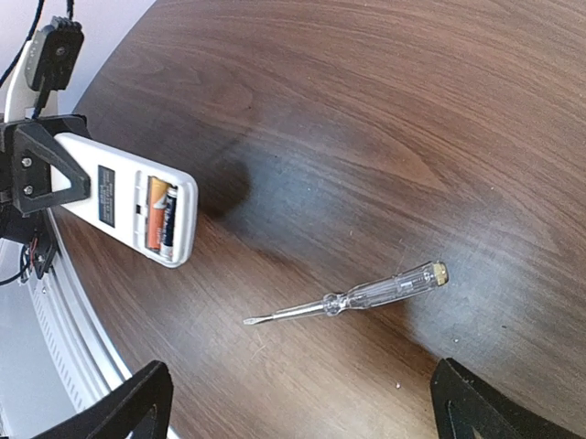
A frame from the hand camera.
Does the hand's line of travel pass the dark battery near column 166, row 251 at a distance of 30 mm or less? Return JSON. Answer: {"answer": false}
Does the hand's line of travel pass the orange battery near column 157, row 187 at a distance of 50 mm or less? Return JSON. Answer: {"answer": false}
Does the hand's line of travel pass the slim screwdriver at a distance of 30 mm or less? Return JSON. Answer: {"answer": false}
How far ahead along the tool axis is the slim screwdriver from the TCP, in millimetres? Return JSON. Answer: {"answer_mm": 69}
